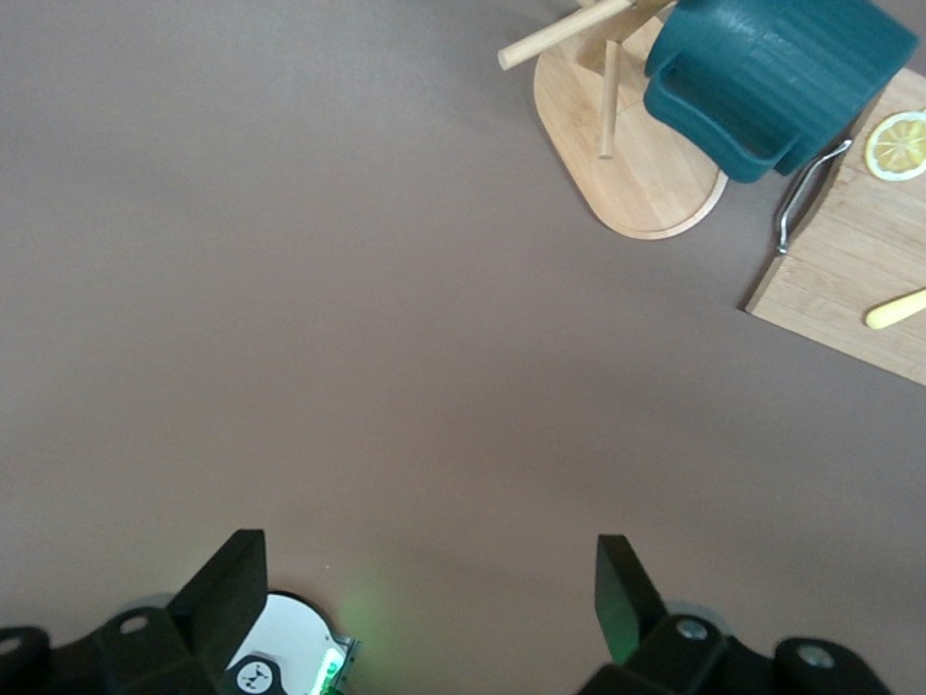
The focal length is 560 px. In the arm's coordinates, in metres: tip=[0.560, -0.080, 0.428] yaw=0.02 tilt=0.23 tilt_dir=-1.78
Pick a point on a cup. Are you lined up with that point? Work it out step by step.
Cup: pixel (774, 73)
Spot straight below the gripper: (478, 283)
Offset right in the picture ≈ 0.148 m
Offset up in the picture ≈ 0.151 m
Picture right, in the arm's axes = (cos(yaw), sin(yaw)) = (cos(0.02), sin(0.02)) = (1.000, 0.020)
Picture up, in the arm's axes = (-sin(yaw), cos(yaw)) = (-0.020, 1.000)
Move = offset right * picture right + offset up * picture up = 0.148 * (1.000, 0.020) + 0.151 * (-0.020, 1.000) = (0.145, 0.154) m
Target = tip + move = (0.560, -0.080) + (0.145, 0.154) = (0.705, 0.074) m
Distance to move = sqrt(0.145^2 + 0.154^2) = 0.212 m
Lined up (within 0.02 m)? 0.212 >= 0.02, so no
